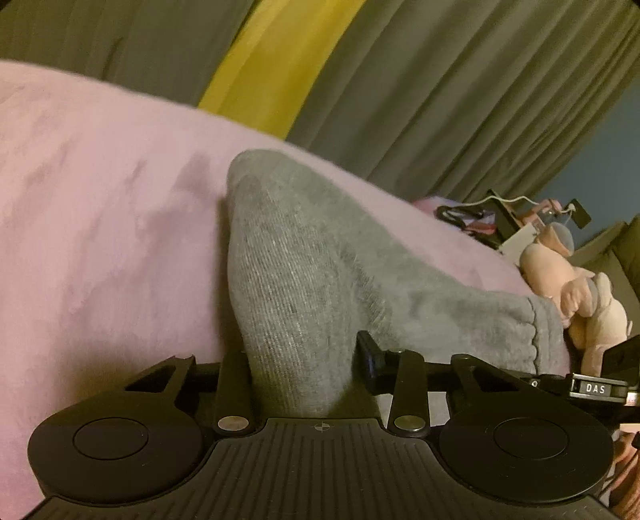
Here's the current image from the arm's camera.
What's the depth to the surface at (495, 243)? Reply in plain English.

Somewhere near 1.136 m.

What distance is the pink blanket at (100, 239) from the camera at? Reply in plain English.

The pink blanket at (100, 239) sits about 0.143 m away.

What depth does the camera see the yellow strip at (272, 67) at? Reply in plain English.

Around 0.763 m.

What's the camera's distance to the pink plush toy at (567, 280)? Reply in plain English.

That's 0.571 m.

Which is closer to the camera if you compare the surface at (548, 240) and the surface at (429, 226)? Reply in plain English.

The surface at (429, 226).

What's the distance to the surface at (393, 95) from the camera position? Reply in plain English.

Its depth is about 0.923 m.

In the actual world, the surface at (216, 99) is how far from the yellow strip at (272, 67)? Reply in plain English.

0.207 m or so.

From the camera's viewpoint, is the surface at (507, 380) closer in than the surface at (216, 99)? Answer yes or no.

Yes

